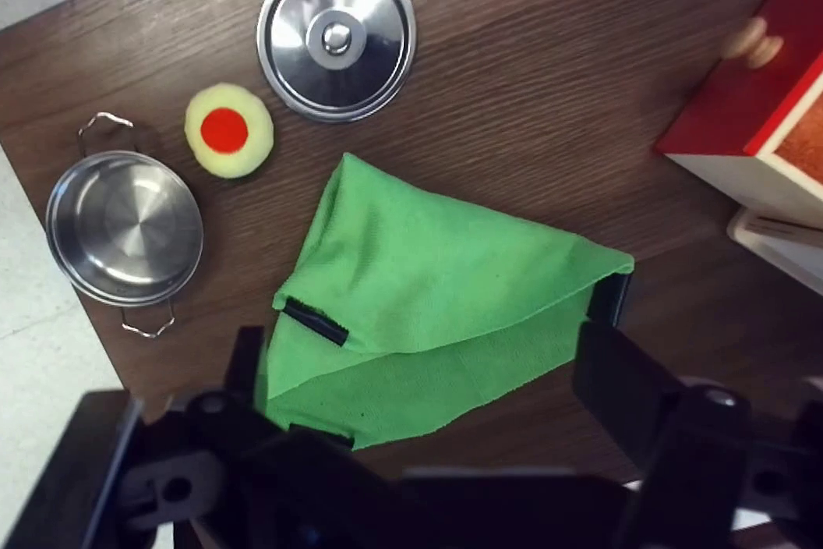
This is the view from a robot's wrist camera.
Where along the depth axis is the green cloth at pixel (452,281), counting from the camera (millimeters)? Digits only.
359

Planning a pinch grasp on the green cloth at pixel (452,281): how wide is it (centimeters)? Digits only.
19.0

